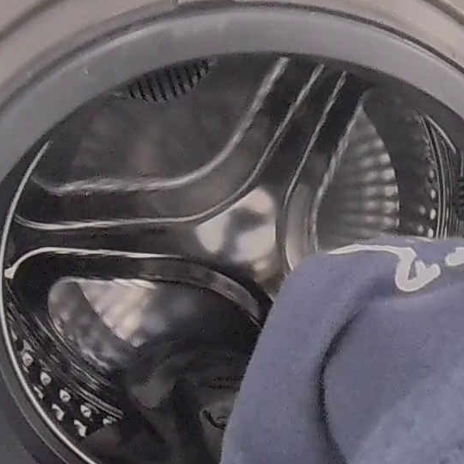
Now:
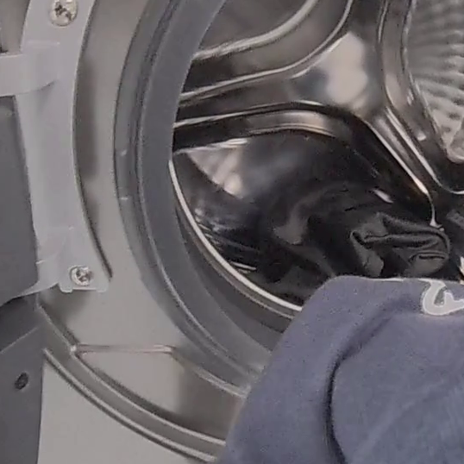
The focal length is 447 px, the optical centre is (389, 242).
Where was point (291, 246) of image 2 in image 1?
[145, 409]
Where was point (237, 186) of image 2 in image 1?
[130, 329]
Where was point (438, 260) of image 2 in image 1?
hidden
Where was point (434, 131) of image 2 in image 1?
hidden
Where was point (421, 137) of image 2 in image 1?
hidden
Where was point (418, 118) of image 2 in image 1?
hidden
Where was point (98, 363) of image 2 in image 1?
out of view
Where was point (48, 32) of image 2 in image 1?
out of view
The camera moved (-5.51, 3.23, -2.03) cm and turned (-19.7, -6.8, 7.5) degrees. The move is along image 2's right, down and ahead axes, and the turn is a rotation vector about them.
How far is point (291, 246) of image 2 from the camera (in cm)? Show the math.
Match in image 1: (145, 409)
Lens distortion: too large to triangulate
Depth: about 37.0 cm
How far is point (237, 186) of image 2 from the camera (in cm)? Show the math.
Match in image 1: (130, 329)
Lens distortion: too large to triangulate
Depth: about 47.9 cm
